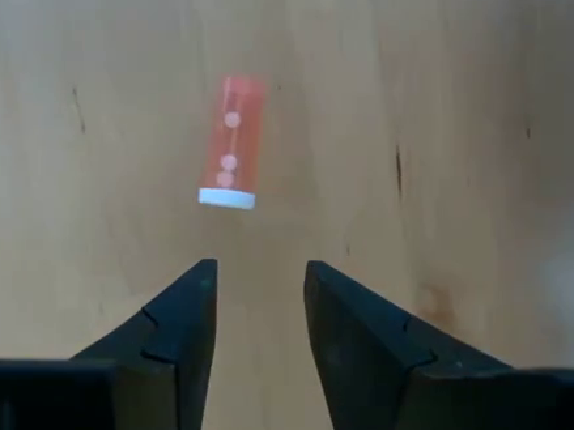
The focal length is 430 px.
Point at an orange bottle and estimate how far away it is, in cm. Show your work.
Pixel: (228, 183)
Endpoints: (211, 140), (258, 144)
Size in the image = √((258 - 211)² + (144 - 140)²) = 47 px
Actual size ≈ 2.4 cm
Distance = focal length · actual size / size in the image = 430 · 2.4 / 47 = 22.0 cm
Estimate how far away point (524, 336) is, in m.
0.249
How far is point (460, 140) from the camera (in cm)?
23.9
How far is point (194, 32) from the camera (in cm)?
21.2
